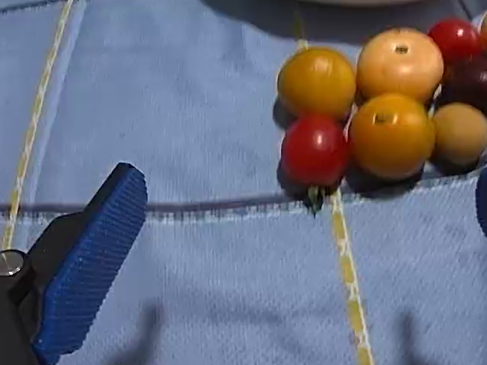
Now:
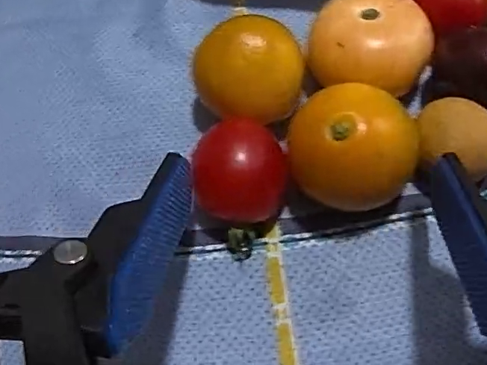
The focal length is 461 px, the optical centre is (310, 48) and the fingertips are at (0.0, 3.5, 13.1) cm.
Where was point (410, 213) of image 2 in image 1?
[428, 181]
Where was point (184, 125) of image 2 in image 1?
[267, 123]
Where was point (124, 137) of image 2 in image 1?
[221, 132]
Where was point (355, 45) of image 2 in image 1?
[393, 70]
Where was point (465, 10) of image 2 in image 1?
[466, 46]
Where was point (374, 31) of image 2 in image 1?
[405, 61]
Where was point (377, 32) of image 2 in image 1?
[407, 61]
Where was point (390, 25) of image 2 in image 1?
[415, 56]
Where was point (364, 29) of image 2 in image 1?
[399, 60]
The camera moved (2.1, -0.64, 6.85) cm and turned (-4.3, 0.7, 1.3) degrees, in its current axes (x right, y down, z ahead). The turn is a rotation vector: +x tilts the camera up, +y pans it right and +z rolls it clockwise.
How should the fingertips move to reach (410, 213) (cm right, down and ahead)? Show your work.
Same point in image 1: (428, 181)
Lens distortion: large, but it mostly cancels out here
With the camera's turn undone = (428, 181) rotated by (4.3, -0.7, -1.3) degrees = (422, 141)
Shift in y = 141 − 213 = -72 px
Pixels from centre = 141 − 48 = 93 px
Depth = (focal length × move down − pixels from centre × move ahead) ÷ shift = (461 × (-0.64) − 93 × 6.85) ÷ (-72) = (-295.04 − 637.05) ÷ (-72) = -932.09 ÷ (-72) = 12.9 cm
Right of the camera ≈ 3.0 cm
Down from the camera ≈ 4.9 cm
From the fingertips = (right, down, depth) − fingertips = (3.0, 4.9, 12.9) − (0.0, 3.5, 13.1) = (3.0, 1.4, -0.2) cm
Would the fingertips close on that exact spot? maybe
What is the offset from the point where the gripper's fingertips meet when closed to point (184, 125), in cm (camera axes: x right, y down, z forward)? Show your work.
Same point in image 1: (267, 123)
Lens distortion: small
With the camera's turn undone = (267, 123) rotated by (4.3, -0.7, -1.3) degrees = (263, 89)
Shift in x = 263 − 184 = 79 px
Pixels from centre = 263 − 310 = -47 px
Depth = (focal length × move right − pixels from centre × move ahead) ÷ shift = (461 × 2.1 − (-47) × 6.85) ÷ 79 = (968.1 − (-321.95)) ÷ 79 = 1290.05 ÷ 79 = 16.3 cm
Right of the camera ≈ -4.6 cm
Down from the camera ≈ 2.8 cm
From the fingertips = (right, down, depth) − fingertips = (-4.6, 2.8, 16.3) − (0.0, 3.5, 13.1) = (-4.6, -0.7, 3.2) cm
Would the fingertips close on that exact spot? no
